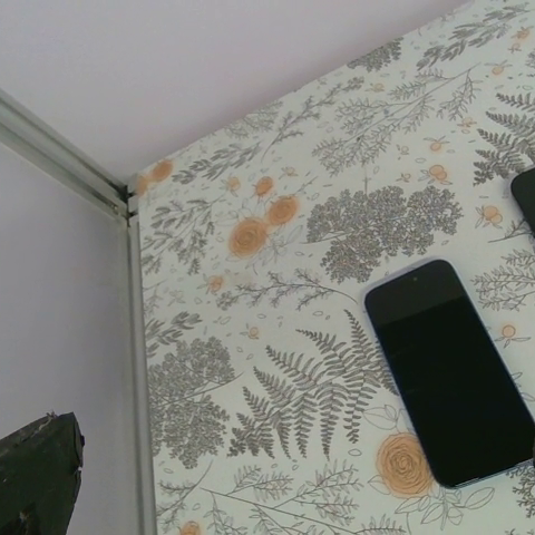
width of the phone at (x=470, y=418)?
roughly 7 centimeters
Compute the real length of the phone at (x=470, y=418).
roughly 14 centimeters
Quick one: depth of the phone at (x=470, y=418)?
roughly 31 centimeters
